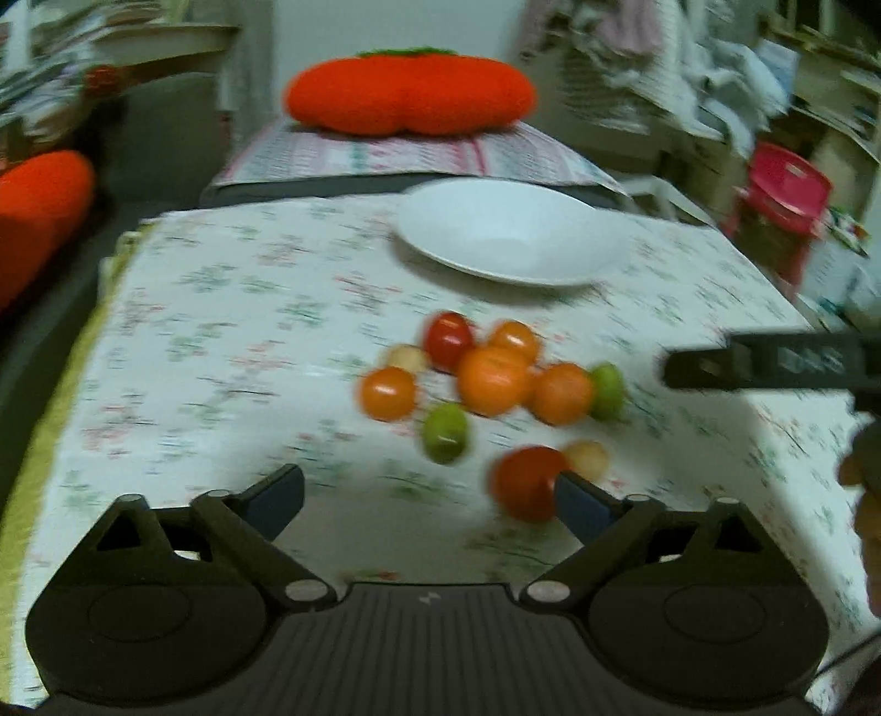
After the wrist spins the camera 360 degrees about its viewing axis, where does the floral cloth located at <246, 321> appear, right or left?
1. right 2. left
2
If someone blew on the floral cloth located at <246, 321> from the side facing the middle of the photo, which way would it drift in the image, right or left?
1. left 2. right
1
